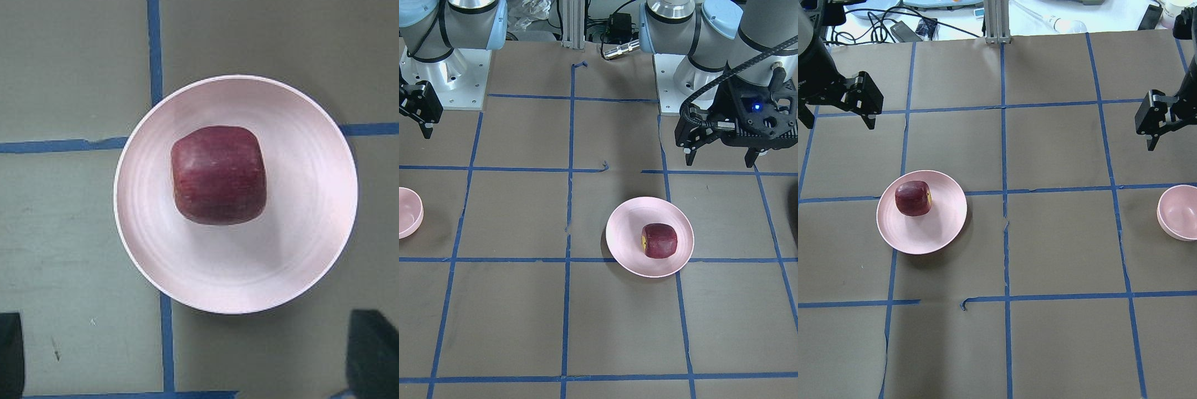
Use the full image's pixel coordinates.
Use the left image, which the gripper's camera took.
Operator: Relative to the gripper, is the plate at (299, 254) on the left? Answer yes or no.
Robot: no
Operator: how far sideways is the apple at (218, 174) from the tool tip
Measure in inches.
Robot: From here, 1.4 in to the right.
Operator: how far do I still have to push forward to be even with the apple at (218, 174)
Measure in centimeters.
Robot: 22.8 cm.
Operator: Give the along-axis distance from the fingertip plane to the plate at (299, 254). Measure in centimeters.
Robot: That'd be 29.7 cm.
